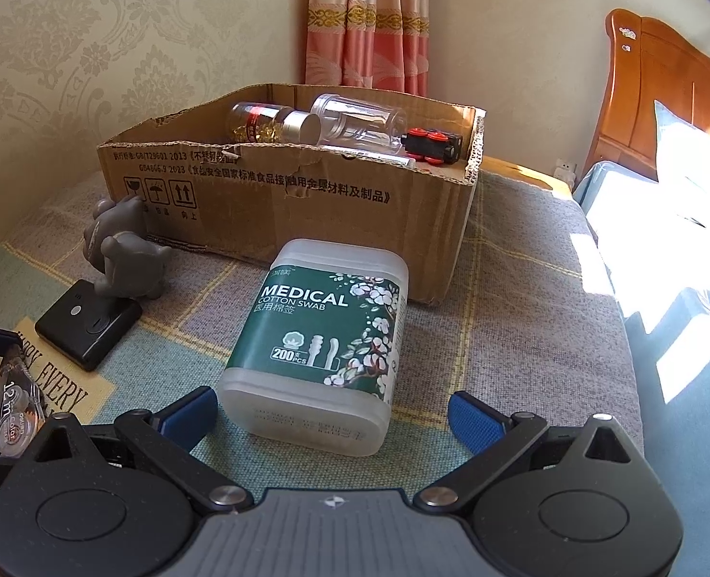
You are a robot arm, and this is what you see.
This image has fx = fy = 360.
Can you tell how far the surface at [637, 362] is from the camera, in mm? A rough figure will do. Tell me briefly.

Somewhere near 536 millimetres.

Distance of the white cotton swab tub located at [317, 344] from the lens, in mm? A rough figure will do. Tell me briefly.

Roughly 124 millimetres from the viewpoint.

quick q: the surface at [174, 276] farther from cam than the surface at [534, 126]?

No

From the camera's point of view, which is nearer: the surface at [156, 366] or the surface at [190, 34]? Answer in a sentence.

The surface at [156, 366] is nearer.

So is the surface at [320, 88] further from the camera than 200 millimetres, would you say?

Yes

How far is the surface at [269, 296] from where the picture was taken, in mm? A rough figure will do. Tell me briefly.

Roughly 141 millimetres.

